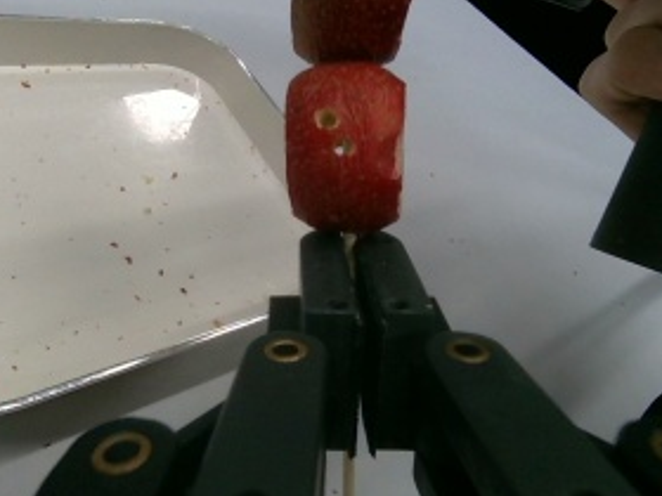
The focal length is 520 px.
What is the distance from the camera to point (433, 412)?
0.226ft

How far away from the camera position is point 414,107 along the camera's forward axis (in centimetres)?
30.8

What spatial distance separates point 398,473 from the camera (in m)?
0.153

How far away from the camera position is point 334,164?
0.285 feet

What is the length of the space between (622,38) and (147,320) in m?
0.143

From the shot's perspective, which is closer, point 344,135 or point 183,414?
point 344,135

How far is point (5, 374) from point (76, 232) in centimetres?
4.9

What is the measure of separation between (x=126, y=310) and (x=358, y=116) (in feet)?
0.319

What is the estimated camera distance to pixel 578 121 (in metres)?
0.399

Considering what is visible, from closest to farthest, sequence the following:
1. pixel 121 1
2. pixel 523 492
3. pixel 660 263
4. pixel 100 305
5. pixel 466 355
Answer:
pixel 523 492 < pixel 466 355 < pixel 660 263 < pixel 100 305 < pixel 121 1

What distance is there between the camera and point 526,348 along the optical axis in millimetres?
212

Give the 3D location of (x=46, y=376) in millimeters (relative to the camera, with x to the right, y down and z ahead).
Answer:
(-73, 33, 126)

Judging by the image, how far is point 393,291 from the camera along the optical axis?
0.081 meters

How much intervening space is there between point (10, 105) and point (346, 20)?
0.148 metres

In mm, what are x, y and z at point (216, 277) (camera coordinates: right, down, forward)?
(-38, 10, 167)

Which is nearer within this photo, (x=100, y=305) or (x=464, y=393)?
(x=464, y=393)

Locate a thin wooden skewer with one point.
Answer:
(348, 494)

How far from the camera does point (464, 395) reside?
0.062 m
